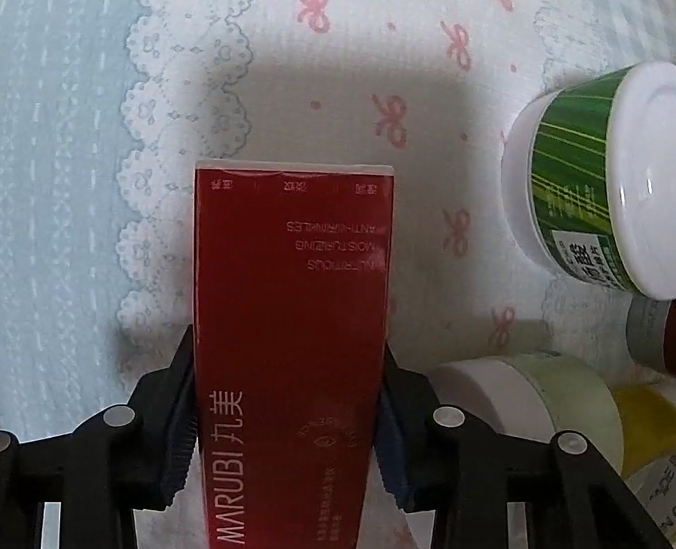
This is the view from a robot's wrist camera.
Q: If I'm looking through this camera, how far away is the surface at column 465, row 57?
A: Around 13 centimeters.
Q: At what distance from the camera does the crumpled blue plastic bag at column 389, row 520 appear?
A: I can't see the crumpled blue plastic bag here.
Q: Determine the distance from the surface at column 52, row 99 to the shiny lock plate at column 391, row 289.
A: The camera can't see the shiny lock plate from here.
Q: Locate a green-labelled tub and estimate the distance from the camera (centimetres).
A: column 610, row 184, 9 centimeters
